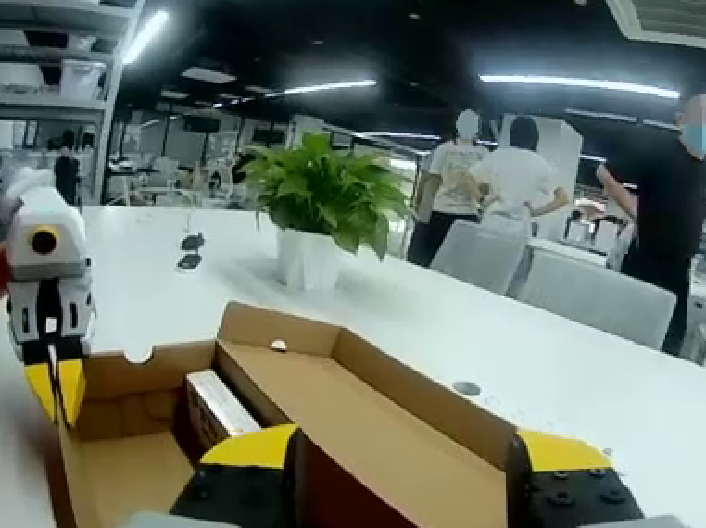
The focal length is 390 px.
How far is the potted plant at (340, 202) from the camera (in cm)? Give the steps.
Actual size ≈ 27.0 cm
Endpoints: (276, 225), (396, 182)
Size in the image = √((396 − 276)² + (225 − 182)²) = 127 px
Distance = focal length × actual size ÷ size in the image = 390 × 27.0 ÷ 127 = 82.9 cm
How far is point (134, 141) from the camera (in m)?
4.338
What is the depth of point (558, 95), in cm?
424.8
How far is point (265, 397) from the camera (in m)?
0.264
